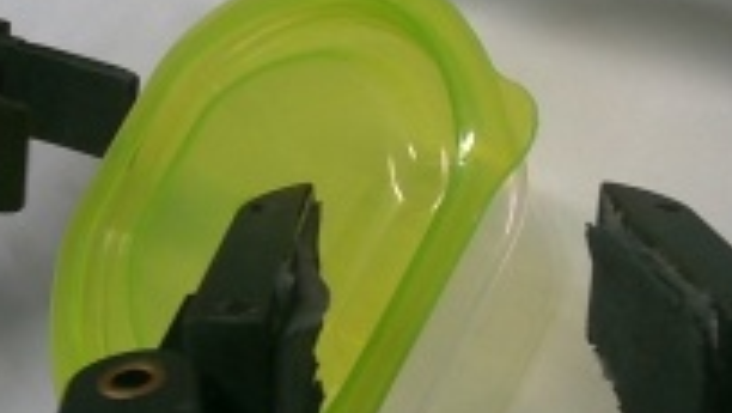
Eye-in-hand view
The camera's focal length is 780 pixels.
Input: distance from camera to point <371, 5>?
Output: 134 mm
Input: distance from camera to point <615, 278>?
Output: 94 mm
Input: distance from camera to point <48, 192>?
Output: 323 mm
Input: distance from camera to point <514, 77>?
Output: 200 mm
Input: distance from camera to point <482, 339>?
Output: 179 mm
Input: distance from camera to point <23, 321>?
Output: 298 mm
